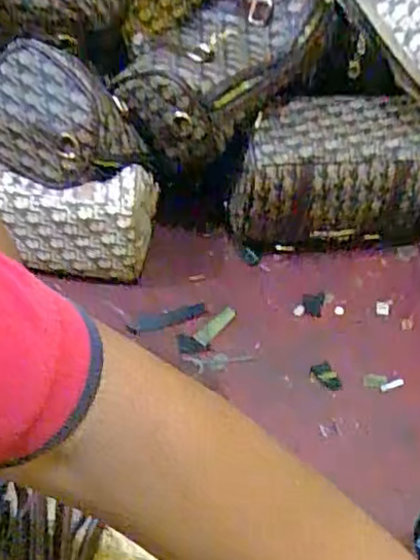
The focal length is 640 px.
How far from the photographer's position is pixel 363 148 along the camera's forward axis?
75.0 cm

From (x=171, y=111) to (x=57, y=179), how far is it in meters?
0.143

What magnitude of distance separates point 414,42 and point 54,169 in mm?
392

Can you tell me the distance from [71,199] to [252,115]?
20.6 cm

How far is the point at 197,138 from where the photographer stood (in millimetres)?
741

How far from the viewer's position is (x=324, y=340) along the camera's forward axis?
75.1 cm

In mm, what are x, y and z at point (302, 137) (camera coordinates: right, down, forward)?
(96, -148, 760)

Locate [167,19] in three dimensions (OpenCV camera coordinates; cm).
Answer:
(-5.8, -31.1, 86.4)

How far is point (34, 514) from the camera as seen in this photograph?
1.708ft

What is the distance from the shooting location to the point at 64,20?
749 millimetres

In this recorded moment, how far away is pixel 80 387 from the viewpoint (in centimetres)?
25.4

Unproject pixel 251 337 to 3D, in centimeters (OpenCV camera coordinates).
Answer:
(4.5, 6.7, 73.6)

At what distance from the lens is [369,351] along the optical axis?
2.424 feet

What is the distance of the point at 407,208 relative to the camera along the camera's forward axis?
31.03 inches

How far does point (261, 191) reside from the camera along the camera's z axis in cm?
76.6
